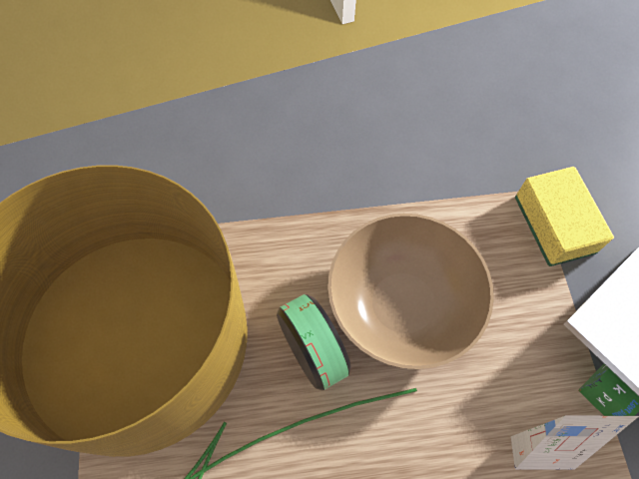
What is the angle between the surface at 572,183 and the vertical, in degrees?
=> 90
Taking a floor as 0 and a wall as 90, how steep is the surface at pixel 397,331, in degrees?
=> 4
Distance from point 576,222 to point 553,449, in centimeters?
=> 23.2
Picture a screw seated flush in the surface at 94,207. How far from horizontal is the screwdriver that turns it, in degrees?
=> 1
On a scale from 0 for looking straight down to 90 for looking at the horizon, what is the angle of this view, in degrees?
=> 25
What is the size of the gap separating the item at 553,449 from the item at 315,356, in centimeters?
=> 16.0
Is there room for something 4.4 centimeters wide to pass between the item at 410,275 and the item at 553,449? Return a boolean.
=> True
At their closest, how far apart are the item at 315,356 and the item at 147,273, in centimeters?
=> 3.0
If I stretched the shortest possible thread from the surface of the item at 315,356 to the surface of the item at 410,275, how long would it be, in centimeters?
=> 1.0
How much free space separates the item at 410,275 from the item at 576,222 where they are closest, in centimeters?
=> 8.5
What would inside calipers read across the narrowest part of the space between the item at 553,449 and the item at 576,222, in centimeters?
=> 17.2
